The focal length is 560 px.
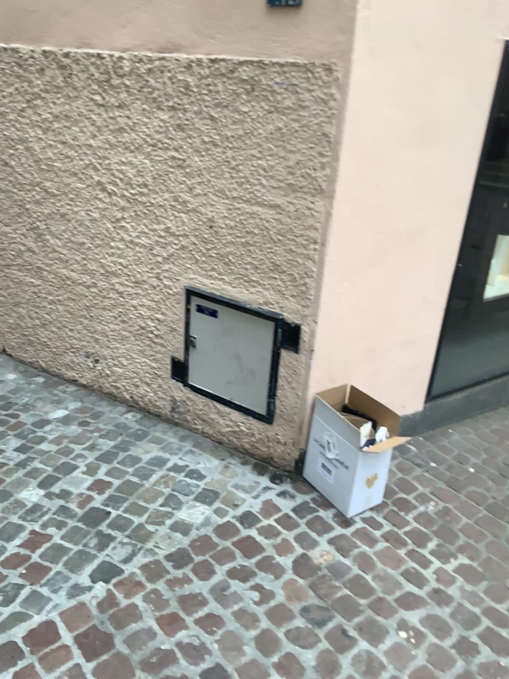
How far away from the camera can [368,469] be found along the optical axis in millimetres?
2227

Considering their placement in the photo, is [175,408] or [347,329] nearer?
[347,329]

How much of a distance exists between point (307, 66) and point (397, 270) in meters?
0.88

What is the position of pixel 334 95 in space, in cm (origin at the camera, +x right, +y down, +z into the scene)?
(28, -83, 196)

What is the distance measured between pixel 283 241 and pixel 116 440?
1.32 meters

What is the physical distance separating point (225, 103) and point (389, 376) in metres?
1.38

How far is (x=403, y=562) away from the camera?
7.03 ft

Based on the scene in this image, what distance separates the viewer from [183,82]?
2279 mm

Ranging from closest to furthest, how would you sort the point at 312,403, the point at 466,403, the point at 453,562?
the point at 453,562 → the point at 312,403 → the point at 466,403

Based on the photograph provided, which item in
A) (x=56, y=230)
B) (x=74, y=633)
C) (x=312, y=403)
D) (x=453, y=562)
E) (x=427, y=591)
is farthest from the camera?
(x=56, y=230)

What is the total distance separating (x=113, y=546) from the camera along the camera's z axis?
2.09m

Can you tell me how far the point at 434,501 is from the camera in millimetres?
2498

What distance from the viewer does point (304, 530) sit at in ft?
7.34

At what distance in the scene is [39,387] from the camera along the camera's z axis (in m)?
3.30

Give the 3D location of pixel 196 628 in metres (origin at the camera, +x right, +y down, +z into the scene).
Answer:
(-0.18, 0.94, 1.79)

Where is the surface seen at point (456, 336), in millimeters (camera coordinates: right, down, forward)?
(1022, 24, 2832)

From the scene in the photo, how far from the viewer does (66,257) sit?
3033 millimetres

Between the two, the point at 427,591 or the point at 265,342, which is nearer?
the point at 427,591

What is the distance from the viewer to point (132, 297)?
9.32 ft

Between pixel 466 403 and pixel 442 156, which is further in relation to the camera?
pixel 466 403

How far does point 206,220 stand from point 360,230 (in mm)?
664

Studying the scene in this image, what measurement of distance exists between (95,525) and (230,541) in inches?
21.0

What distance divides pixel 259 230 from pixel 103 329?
3.92 feet
